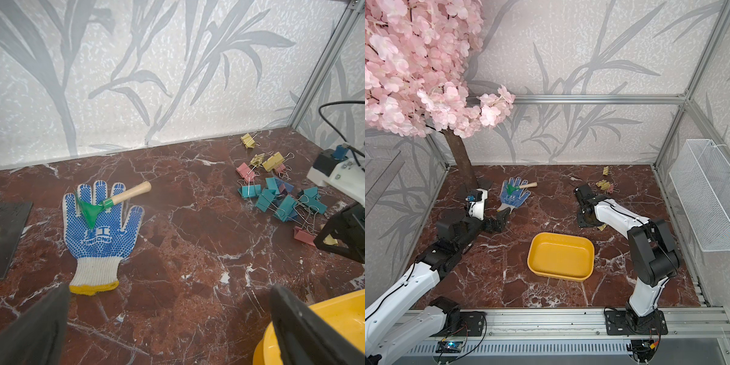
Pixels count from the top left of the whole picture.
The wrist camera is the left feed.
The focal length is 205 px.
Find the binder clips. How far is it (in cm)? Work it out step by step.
Position in the image: (287, 201)
Endpoints: (280, 219), (293, 198)
Span in the image = √((293 - 280)² + (219 - 198)²) = 25 px
True span ≈ 5.4 cm
Depth = focal length · true span / span in the image = 205 · 5.4 / 25 = 44.3 cm
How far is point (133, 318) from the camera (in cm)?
28.7
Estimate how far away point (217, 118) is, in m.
0.668
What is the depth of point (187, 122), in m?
0.630
